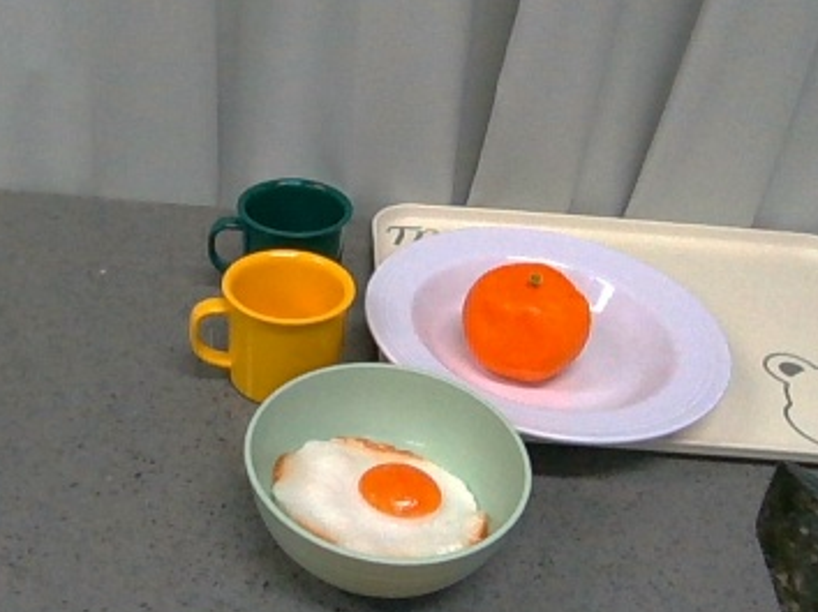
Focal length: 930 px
**Is the bowl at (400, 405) on the left or right of the gripper as seen in the photo?**
right

**Approach-axis distance from fingertips to the bowl, please. I need it in m. Number only.**
0.325

